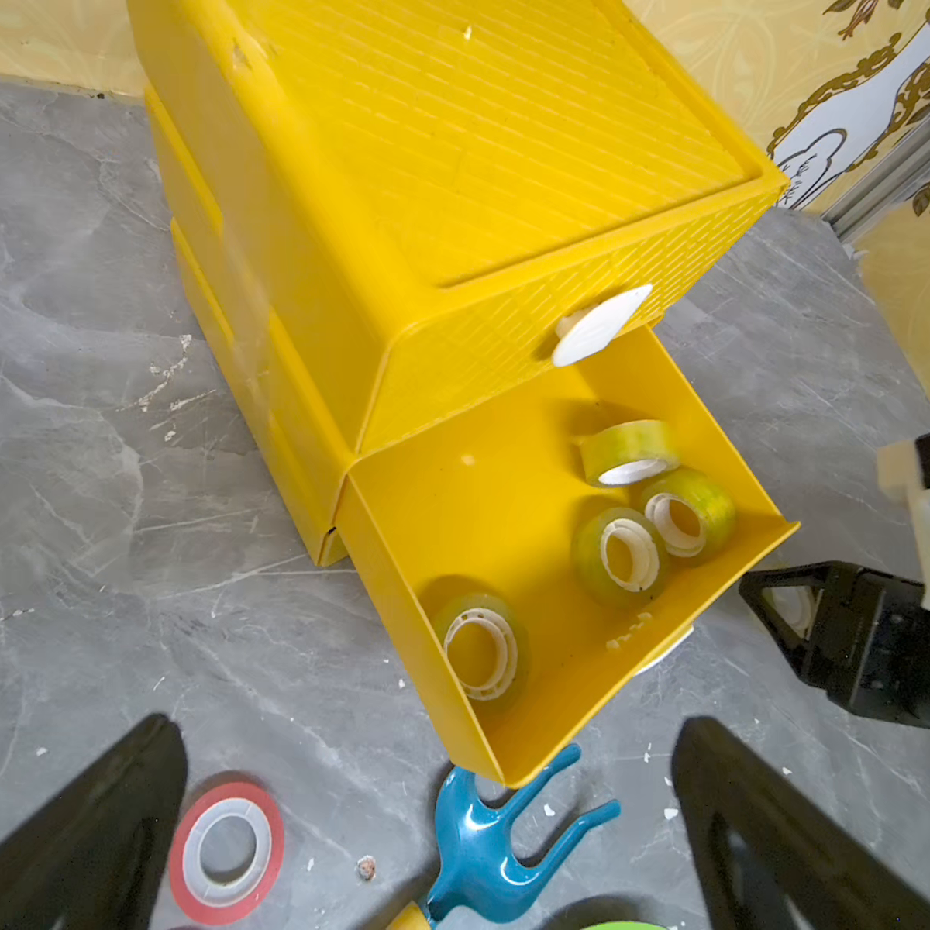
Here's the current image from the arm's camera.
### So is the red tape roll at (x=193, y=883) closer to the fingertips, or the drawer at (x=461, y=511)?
drawer

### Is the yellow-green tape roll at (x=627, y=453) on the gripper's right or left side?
right

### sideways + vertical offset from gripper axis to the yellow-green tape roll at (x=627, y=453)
108 mm right and 36 mm down.

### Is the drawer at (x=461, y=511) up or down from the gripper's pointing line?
Down.

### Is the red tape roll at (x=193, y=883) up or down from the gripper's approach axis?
Down.

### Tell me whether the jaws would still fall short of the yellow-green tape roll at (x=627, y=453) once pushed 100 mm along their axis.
Yes.

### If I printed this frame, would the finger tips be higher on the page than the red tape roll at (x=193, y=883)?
Yes.

